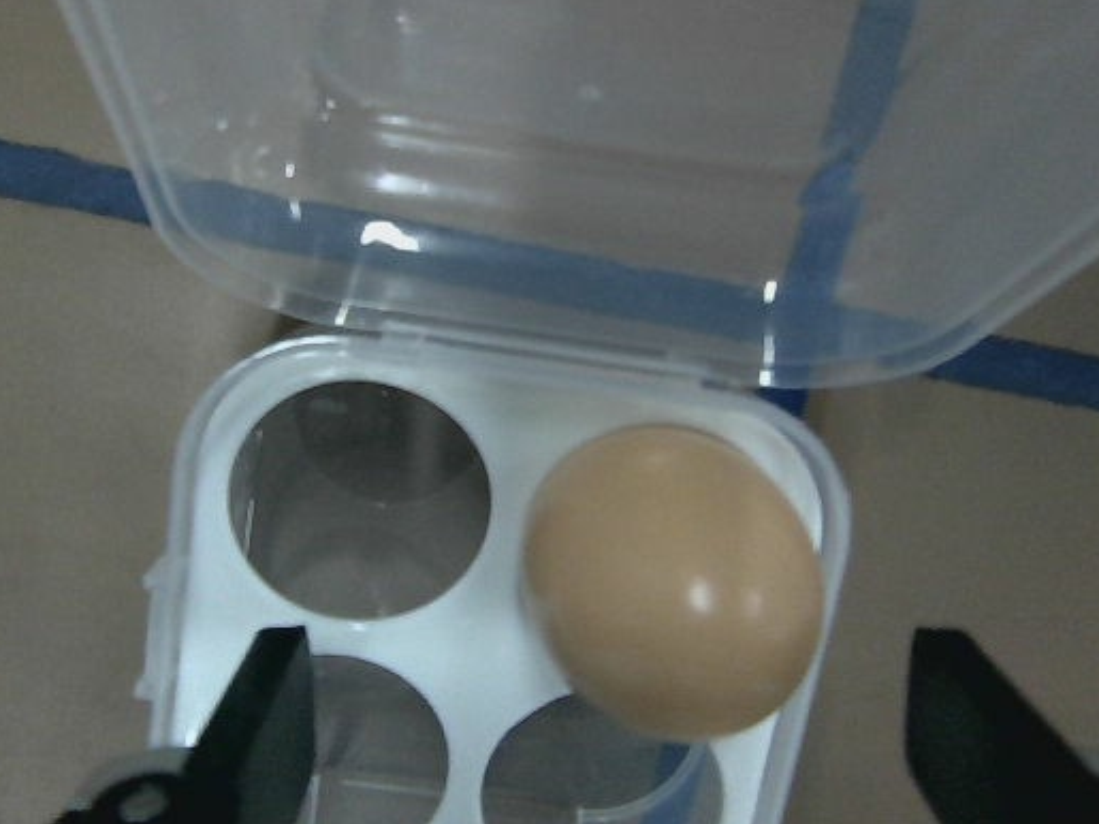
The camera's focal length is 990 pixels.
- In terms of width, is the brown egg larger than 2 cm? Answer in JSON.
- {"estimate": true}
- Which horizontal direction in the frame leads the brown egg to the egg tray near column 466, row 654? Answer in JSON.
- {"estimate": "left"}
